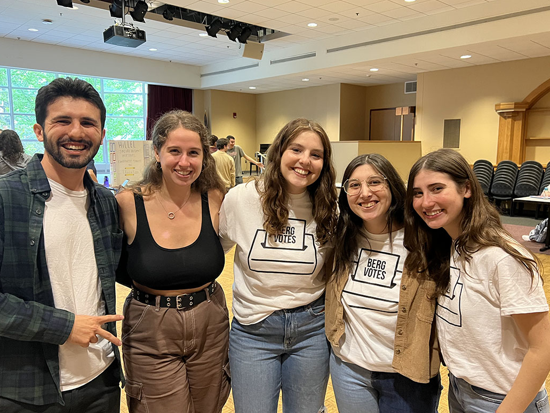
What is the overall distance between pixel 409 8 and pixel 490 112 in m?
3.95

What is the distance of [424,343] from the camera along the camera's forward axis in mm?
1407

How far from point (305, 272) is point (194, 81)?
45.5 feet

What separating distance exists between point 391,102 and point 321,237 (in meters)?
13.1

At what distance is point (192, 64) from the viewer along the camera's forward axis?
14168 millimetres

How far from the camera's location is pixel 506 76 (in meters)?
9.78

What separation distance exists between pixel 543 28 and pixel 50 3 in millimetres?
8499

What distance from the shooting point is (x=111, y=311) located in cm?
148

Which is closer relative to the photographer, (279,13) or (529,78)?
(279,13)

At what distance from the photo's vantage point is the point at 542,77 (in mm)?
9274

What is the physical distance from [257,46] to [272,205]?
9214 mm

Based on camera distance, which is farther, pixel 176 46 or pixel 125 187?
pixel 176 46

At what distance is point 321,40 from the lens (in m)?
10.3

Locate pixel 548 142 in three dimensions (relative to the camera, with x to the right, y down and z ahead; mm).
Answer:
(6223, -1450, 9644)

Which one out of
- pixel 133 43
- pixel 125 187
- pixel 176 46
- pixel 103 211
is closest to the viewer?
pixel 103 211

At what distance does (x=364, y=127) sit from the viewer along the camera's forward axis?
1467cm

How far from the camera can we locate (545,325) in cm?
117

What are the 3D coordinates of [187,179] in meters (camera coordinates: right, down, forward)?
(-0.34, -0.10, 1.66)

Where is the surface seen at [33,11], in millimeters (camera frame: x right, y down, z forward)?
(-4612, -3732, 8278)

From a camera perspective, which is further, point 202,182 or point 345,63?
point 345,63

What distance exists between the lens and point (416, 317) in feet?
4.68

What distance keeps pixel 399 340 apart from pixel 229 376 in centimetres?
71

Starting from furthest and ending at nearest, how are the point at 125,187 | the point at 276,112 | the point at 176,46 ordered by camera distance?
1. the point at 276,112
2. the point at 176,46
3. the point at 125,187
